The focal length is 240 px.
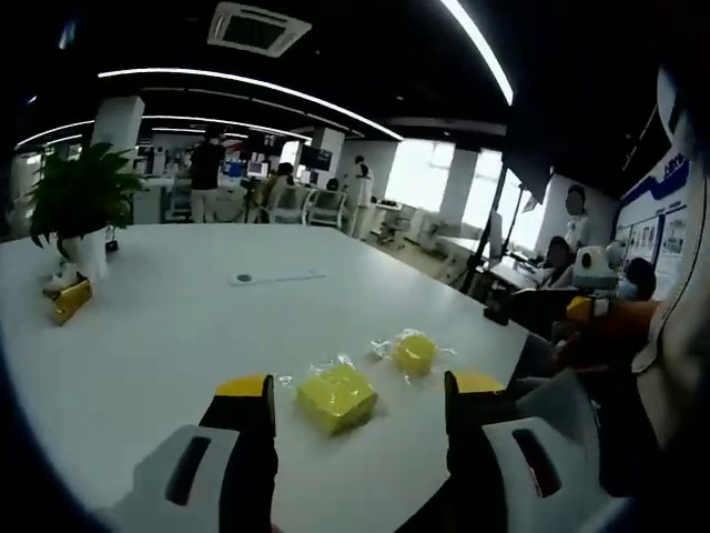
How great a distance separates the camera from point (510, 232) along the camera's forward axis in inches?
66.72

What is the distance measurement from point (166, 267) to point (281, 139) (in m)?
3.348

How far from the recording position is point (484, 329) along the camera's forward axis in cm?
60.6

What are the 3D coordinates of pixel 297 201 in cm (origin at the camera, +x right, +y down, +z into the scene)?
(-75.4, -79.1, 272.4)

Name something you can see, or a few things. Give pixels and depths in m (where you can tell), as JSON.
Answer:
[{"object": "square block", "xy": [337, 399], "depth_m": 0.257}, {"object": "potted plant", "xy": [77, 194]}, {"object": "round block", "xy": [416, 352], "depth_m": 0.389}, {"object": "white table", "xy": [166, 321], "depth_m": 0.318}]

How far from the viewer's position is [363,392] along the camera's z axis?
27.7 cm

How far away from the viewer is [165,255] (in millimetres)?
538

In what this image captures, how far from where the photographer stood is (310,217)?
133.04 inches

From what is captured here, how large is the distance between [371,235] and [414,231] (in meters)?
1.001

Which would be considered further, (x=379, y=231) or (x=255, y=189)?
(x=379, y=231)

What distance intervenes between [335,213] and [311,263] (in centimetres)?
287.5

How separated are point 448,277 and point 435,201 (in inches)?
87.55

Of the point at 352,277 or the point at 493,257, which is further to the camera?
the point at 493,257

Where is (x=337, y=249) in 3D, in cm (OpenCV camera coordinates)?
(-9.5, -7.4, 101.4)

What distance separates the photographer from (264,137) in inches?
114.34

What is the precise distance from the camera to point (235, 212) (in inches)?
114.89

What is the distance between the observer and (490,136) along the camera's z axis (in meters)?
3.883

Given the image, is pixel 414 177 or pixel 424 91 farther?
pixel 414 177
